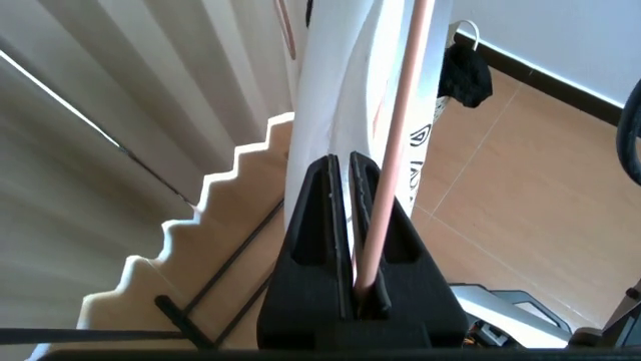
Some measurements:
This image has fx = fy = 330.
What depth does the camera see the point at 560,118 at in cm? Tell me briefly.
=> Roughly 142.0 cm.
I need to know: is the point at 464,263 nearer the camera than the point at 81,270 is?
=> No
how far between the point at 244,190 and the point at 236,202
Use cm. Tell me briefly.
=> roughly 6.0 cm
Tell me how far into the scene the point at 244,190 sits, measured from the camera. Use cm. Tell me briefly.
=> 134.8 cm from the camera.
